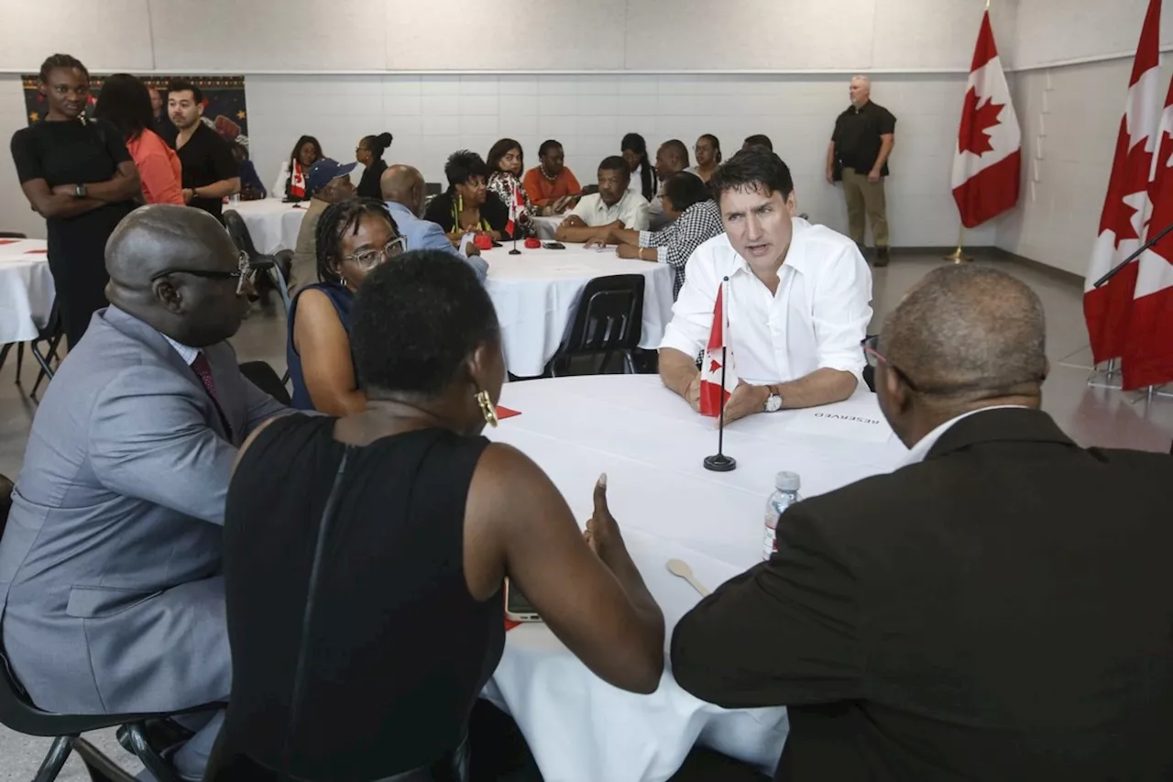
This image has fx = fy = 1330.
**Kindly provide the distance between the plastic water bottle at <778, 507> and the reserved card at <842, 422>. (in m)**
About 0.71 m.

